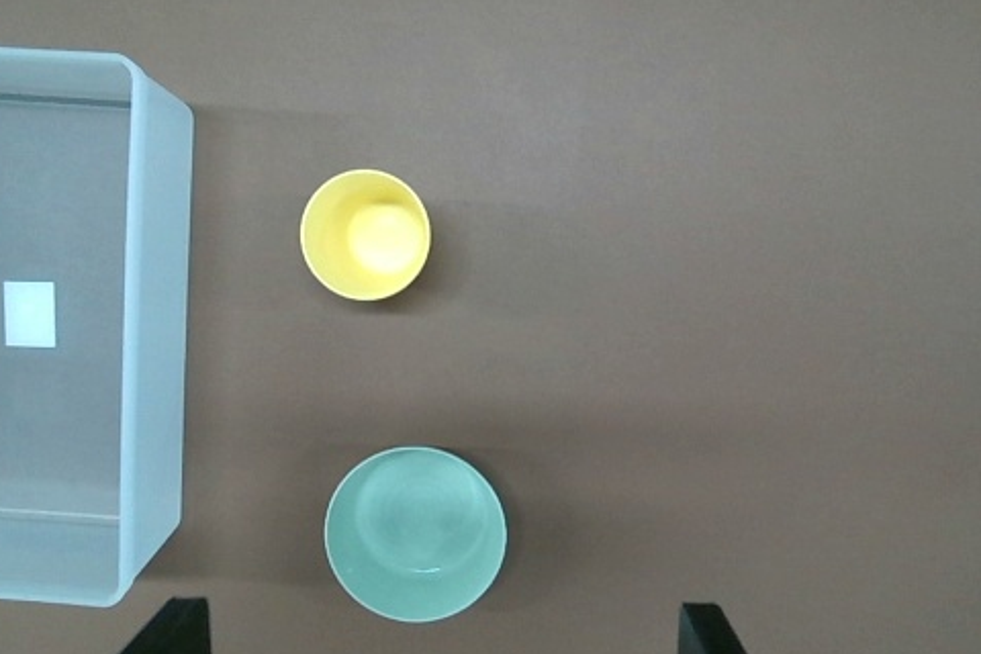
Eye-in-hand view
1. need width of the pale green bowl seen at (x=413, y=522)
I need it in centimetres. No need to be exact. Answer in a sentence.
In reality, the pale green bowl seen at (x=413, y=522) is 12 cm wide.
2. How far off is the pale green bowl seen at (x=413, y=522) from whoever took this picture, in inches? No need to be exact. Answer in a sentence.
The camera sees the pale green bowl seen at (x=413, y=522) at a depth of 22 in.
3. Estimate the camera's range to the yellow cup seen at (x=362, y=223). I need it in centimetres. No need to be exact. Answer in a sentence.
In this image, the depth of the yellow cup seen at (x=362, y=223) is roughly 55 cm.
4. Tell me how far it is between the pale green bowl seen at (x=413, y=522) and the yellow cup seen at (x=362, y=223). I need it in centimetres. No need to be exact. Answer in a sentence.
In the real scene, the pale green bowl seen at (x=413, y=522) and the yellow cup seen at (x=362, y=223) are separated by 22 cm, point to point.
